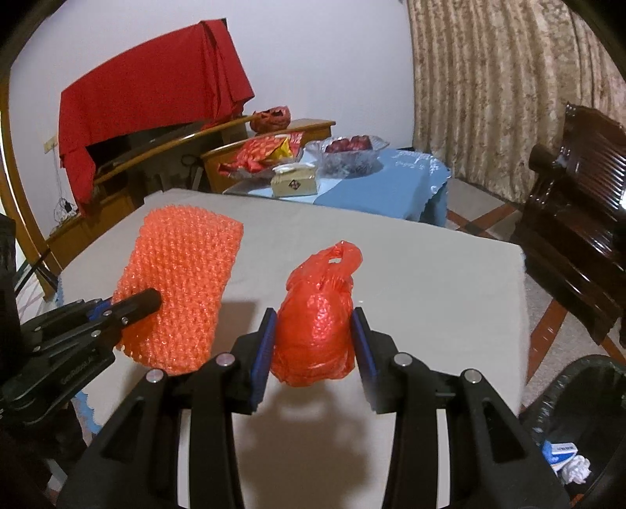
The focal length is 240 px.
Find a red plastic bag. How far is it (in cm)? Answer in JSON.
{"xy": [313, 349], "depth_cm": 10.2}
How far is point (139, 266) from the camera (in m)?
0.154
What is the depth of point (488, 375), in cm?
19.7
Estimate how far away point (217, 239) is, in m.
0.197
